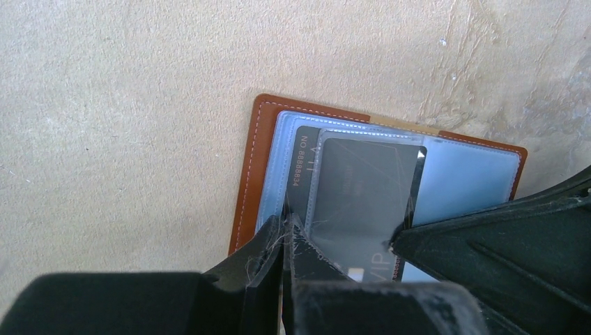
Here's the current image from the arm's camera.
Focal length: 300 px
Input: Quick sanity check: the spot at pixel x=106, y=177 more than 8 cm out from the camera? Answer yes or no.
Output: Yes.
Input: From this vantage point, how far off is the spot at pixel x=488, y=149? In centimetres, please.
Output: 17.2
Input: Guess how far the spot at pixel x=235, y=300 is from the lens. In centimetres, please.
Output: 4.3
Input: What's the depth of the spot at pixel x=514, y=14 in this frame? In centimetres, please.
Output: 16.2
